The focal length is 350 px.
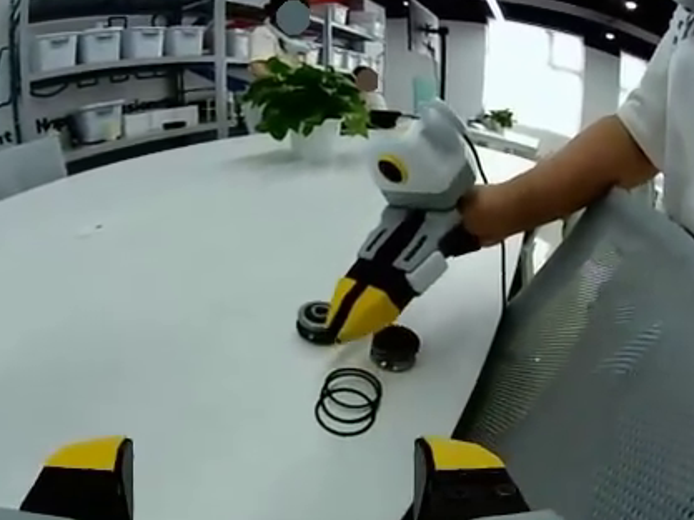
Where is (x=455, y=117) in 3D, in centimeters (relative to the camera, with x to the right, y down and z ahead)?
(8.5, -10.8, 24.5)

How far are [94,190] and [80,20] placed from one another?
2.235m

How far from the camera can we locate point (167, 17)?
7.159 ft

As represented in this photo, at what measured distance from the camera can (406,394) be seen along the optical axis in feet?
0.852

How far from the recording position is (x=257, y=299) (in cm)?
35.8

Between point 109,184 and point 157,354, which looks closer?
point 157,354

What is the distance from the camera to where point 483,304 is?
0.389m

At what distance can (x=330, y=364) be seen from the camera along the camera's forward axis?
28.3cm

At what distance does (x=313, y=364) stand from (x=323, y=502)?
0.123m

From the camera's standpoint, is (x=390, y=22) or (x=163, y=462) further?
(x=390, y=22)

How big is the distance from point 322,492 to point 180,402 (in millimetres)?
125

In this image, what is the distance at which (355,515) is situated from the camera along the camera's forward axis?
0.547 ft

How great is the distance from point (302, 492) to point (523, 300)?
0.317 m

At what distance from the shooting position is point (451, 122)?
24.3 cm

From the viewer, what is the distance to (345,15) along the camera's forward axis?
346.9cm

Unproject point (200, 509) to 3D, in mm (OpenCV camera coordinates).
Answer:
(-80, 146, 155)

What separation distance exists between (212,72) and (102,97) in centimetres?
98.2

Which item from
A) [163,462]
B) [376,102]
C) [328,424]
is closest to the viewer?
[163,462]

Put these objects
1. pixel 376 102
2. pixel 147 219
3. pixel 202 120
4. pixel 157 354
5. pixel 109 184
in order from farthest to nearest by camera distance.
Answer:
pixel 202 120 → pixel 376 102 → pixel 109 184 → pixel 147 219 → pixel 157 354

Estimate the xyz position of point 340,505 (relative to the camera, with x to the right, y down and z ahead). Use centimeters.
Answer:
(0.2, 14.4, 17.2)

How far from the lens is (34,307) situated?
0.961ft

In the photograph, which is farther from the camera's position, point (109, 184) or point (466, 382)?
point (109, 184)

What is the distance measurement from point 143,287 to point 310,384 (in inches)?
9.26
